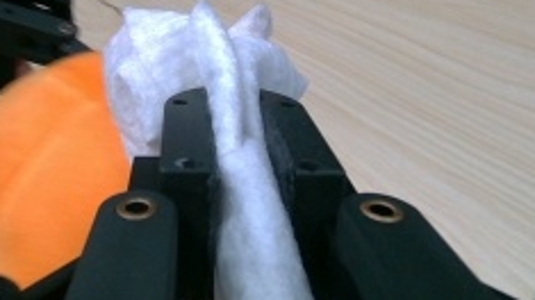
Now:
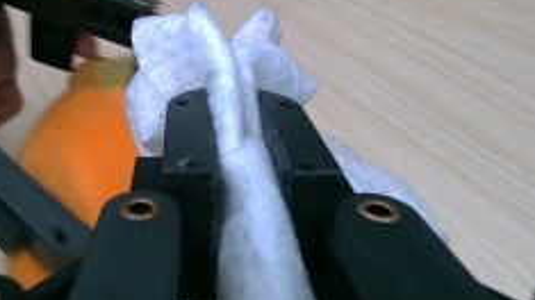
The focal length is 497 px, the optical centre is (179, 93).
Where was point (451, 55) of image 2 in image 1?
[392, 37]
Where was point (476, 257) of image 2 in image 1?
hidden
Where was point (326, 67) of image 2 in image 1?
hidden
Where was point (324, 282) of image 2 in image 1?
on the gripper
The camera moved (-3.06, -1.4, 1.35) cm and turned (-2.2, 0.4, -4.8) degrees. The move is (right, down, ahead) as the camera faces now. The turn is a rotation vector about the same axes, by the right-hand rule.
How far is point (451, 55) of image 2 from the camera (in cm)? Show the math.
Match in image 1: (392, 37)
Lens distortion: small
Without the rotation = (392, 37) rotated by (2.2, -0.4, 4.8) degrees = (394, 36)
Disparity in x = 394 - 451 = -57 px
Pixels from centre = 394 - 179 = 215 px
Depth = (focal length × move right - pixels from centre × move ahead) / disparity = (497 × (-3.06) - 215 × 1.35) / (-57) = (-1520.82 - 290.25) / (-57) = -1811.07 / (-57) = 31.8 cm
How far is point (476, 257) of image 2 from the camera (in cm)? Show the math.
Match in image 1: hidden, so can't triangulate
Depth ≈ 21.2 cm
